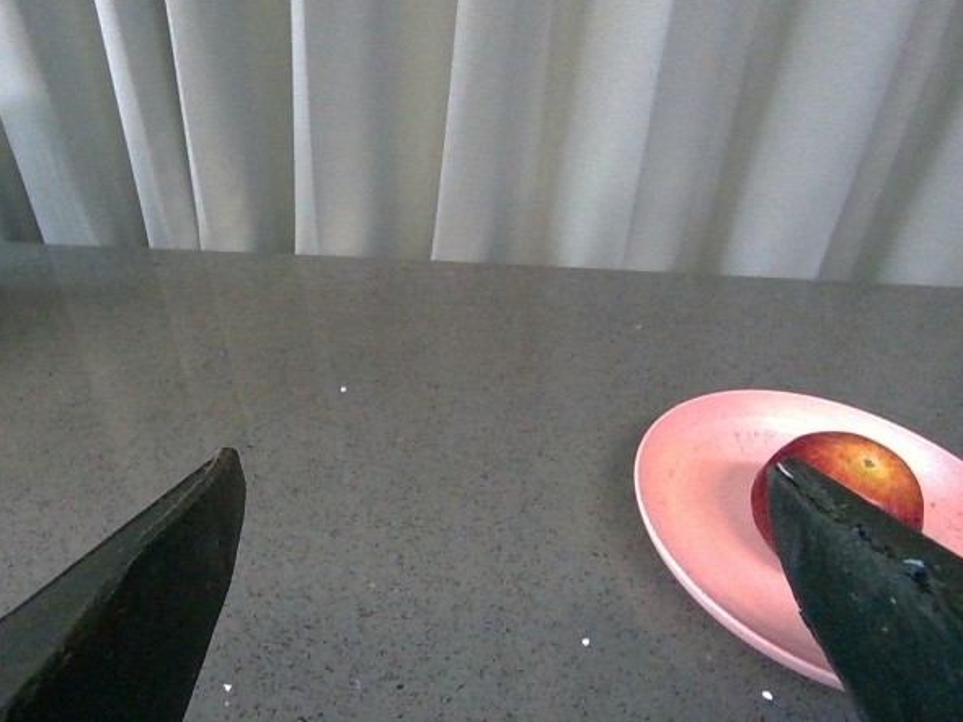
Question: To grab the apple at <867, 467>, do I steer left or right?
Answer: Right

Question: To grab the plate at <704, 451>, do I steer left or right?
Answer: Right

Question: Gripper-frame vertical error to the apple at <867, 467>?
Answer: 0.160 meters down

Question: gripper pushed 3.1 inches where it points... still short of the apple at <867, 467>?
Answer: Yep

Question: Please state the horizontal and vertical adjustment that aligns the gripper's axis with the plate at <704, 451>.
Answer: 0.177 meters right, 0.226 meters down

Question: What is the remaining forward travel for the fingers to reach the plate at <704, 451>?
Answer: 0.277 meters

